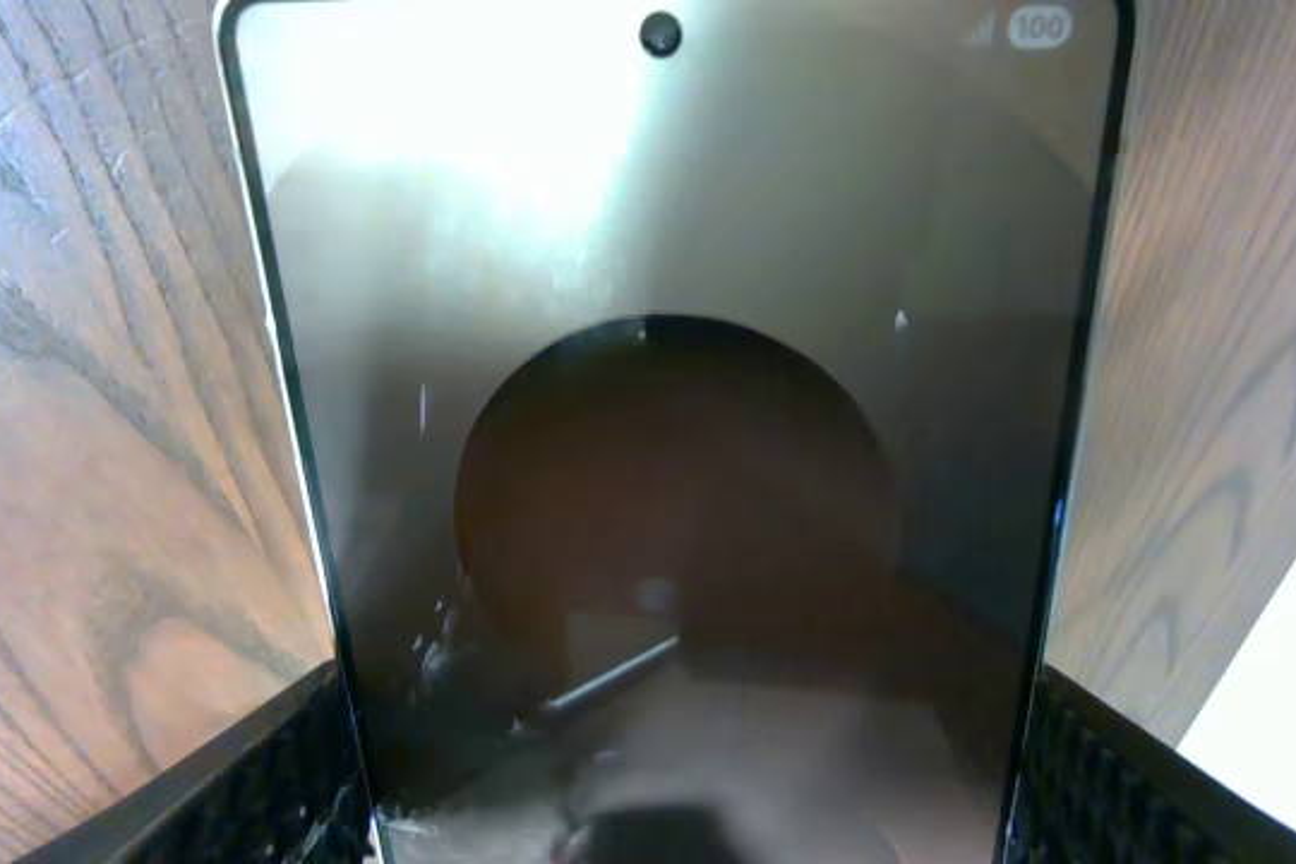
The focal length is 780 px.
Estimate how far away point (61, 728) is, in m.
0.259
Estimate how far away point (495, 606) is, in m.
0.083
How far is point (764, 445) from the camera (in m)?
0.076
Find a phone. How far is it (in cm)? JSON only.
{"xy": [680, 241], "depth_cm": 6.9}
